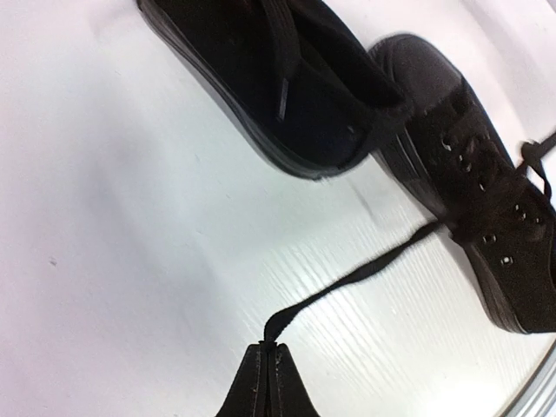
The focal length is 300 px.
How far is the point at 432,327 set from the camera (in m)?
0.170

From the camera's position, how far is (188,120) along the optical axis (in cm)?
16.4

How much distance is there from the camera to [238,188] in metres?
0.163

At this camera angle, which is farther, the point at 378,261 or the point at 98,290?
the point at 378,261

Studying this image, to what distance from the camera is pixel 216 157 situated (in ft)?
0.537

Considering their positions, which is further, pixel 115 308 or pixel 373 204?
pixel 373 204

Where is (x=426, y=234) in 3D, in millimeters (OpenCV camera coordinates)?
(103, 20, 176)

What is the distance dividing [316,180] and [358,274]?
6.1 centimetres

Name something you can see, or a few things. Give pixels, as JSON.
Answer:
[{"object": "thin black lace", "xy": [347, 281]}]

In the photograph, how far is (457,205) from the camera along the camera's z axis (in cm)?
14.8

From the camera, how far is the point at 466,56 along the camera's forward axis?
0.206m

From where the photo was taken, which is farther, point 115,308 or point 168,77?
point 168,77

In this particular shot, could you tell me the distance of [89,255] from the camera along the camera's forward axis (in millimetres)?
147

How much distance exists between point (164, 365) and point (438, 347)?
0.181 m

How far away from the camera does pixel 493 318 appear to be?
0.173 metres

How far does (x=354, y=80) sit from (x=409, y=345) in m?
0.165

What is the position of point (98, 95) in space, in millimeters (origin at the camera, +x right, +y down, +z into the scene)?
(-109, -69, 158)
